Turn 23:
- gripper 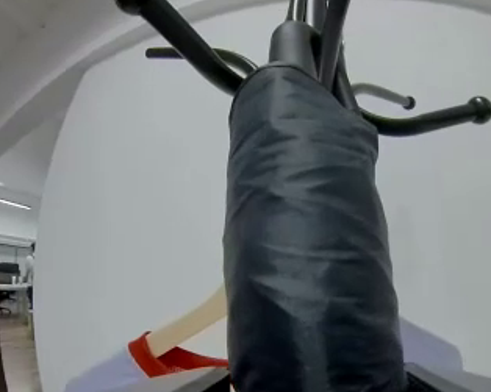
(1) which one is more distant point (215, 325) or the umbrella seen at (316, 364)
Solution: Point (215, 325).
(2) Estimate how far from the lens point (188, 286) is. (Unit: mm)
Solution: 539 mm.
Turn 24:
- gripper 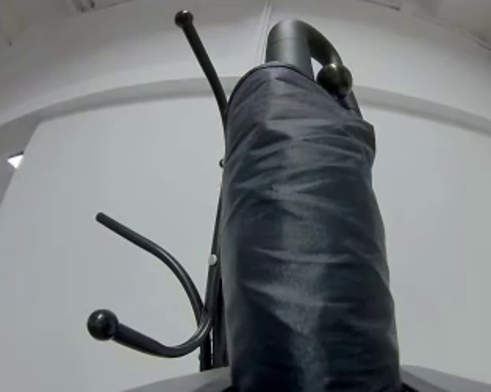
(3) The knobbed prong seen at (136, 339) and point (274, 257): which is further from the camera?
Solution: The knobbed prong seen at (136, 339).
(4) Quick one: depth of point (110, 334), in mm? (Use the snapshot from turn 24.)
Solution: 147 mm.
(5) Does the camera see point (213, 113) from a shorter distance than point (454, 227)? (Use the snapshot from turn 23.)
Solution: No.
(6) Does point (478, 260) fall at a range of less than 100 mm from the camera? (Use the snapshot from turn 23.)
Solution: No.
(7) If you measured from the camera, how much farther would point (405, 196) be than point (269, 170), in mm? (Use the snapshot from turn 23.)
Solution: 312 mm.
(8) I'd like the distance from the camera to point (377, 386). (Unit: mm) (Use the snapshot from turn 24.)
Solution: 53 mm.
